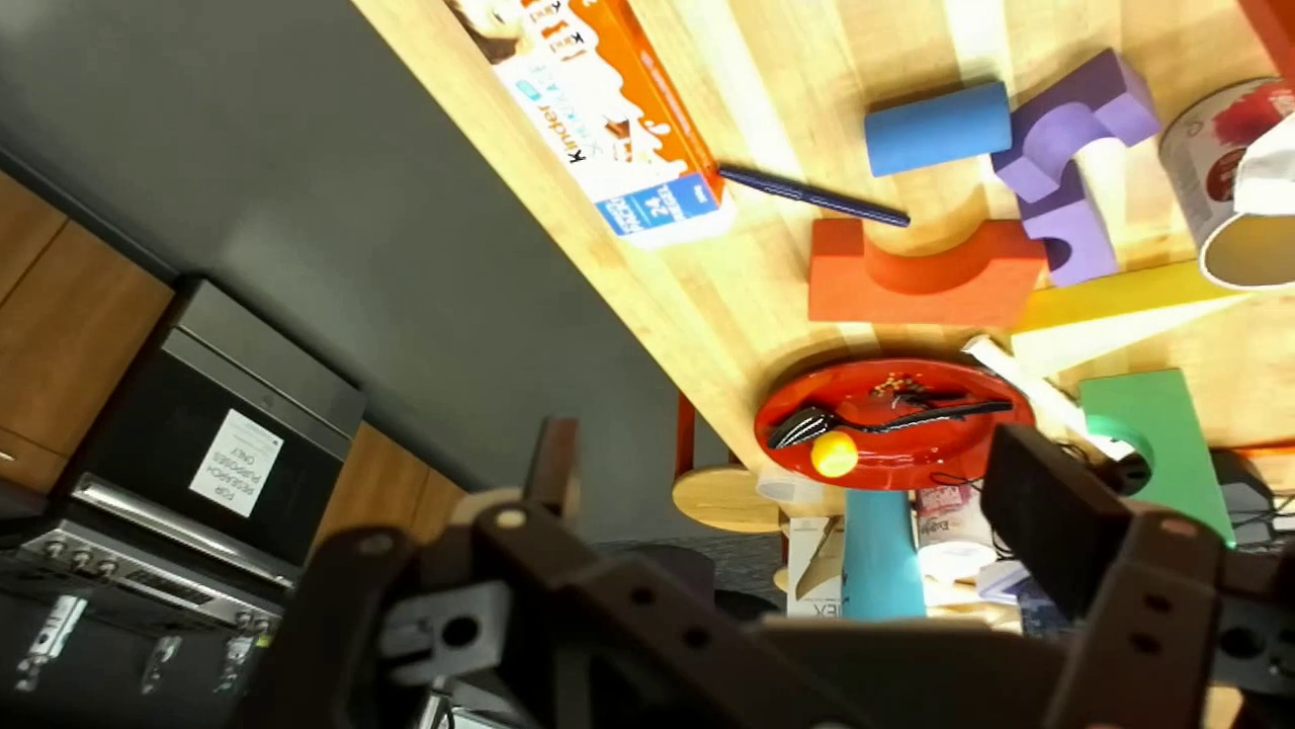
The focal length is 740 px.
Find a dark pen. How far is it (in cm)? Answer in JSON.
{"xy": [814, 196], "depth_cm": 50.2}
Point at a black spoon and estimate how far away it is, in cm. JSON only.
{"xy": [932, 414], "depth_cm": 68.8}
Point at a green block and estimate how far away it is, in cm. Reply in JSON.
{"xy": [1159, 434], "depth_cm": 61.2}
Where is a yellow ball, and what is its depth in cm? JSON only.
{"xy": [834, 454], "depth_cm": 73.9}
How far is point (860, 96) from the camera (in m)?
0.445
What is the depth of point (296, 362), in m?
2.765
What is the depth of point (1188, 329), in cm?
58.4
